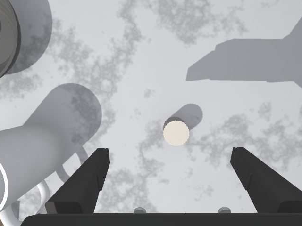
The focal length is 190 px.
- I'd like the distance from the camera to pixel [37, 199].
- I'd estimate 26 centimeters.
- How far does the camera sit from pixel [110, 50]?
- 24 centimeters.
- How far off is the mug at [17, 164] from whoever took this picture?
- Approximately 17 centimeters.
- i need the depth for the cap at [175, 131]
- I'd say 21 centimeters.
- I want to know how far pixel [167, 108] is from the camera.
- 24 centimeters from the camera.
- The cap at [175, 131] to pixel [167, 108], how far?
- About 4 centimeters, straight-line.
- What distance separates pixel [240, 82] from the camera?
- 23 centimeters, roughly.
